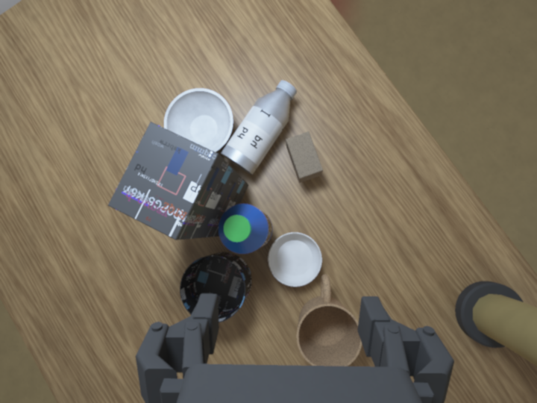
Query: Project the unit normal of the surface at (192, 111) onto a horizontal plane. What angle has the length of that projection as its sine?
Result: 38 degrees
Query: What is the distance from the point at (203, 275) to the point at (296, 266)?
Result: 14 cm
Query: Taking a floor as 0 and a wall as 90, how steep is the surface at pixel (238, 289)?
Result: 0 degrees
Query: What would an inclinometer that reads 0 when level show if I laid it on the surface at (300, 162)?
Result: 0 degrees
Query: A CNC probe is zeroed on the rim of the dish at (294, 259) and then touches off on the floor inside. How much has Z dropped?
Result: 2 cm
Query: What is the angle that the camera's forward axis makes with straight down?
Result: 6 degrees
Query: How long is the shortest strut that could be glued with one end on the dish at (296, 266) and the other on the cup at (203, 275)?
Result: 3 cm
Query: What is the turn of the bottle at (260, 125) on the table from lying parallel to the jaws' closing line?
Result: 57 degrees
